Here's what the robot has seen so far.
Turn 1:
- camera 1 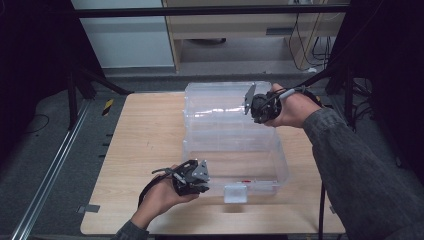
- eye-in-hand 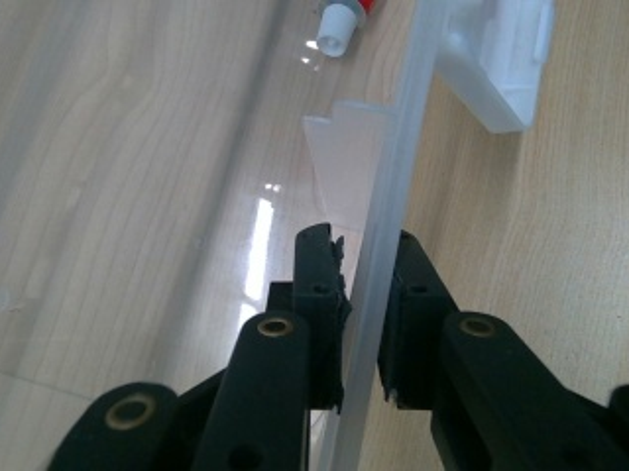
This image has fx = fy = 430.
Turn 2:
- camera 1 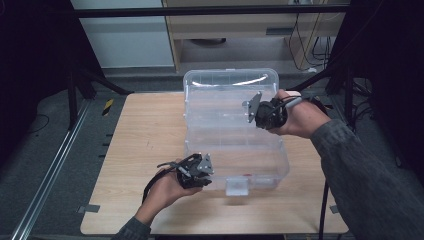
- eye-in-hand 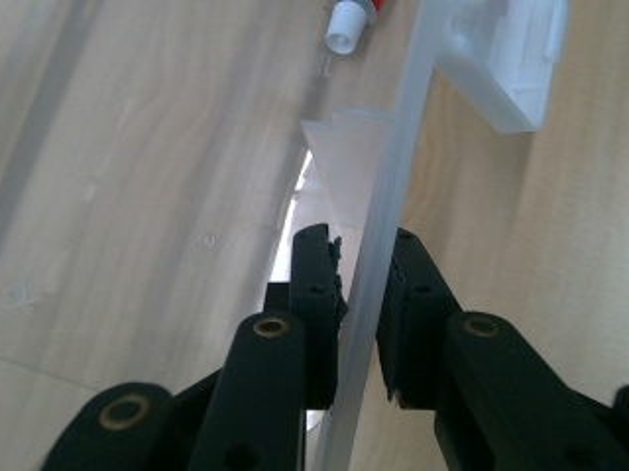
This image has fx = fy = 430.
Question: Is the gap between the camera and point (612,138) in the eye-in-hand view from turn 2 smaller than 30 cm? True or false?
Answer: true

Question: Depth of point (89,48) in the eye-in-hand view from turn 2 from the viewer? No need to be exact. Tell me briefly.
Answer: It's roughly 21 cm from the lens.

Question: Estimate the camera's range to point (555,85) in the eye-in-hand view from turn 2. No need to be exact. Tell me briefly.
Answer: It's about 18 cm away.

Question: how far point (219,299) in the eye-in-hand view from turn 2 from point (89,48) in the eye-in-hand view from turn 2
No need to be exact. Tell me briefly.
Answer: The distance is about 14 cm.

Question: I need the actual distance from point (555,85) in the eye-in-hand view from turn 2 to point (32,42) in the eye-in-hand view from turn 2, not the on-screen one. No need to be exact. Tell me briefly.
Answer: Estimated: 25 cm.

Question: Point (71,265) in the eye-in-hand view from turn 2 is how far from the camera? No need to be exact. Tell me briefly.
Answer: It's roughly 19 cm from the lens.

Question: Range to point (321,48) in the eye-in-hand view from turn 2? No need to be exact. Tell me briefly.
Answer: Maybe 19 cm.

